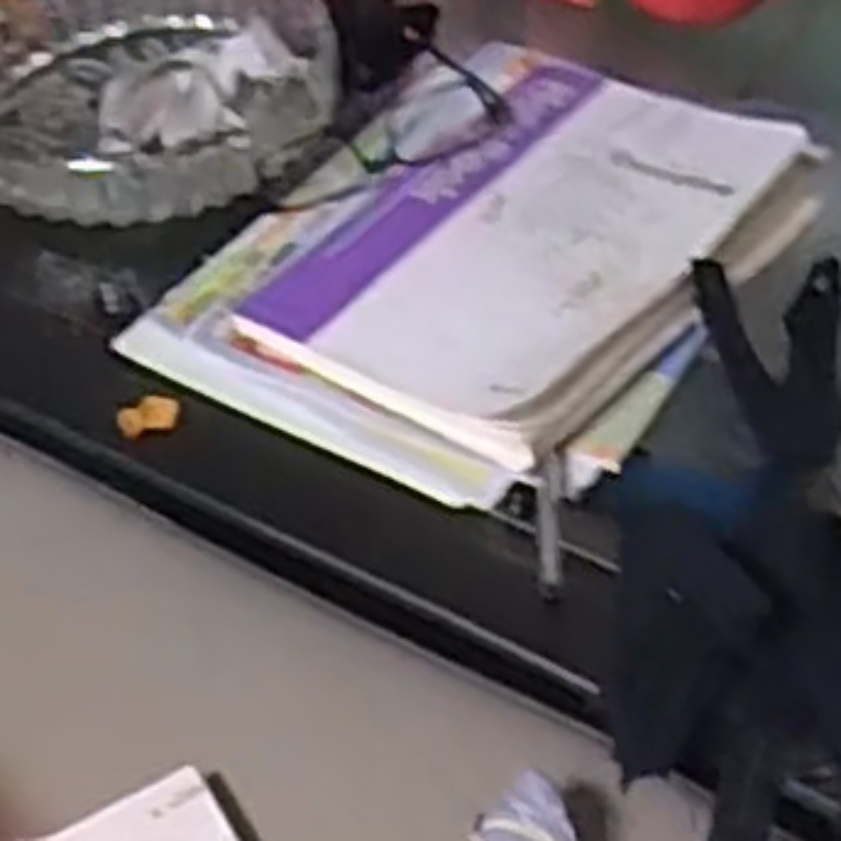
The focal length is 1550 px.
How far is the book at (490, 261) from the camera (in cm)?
77.0
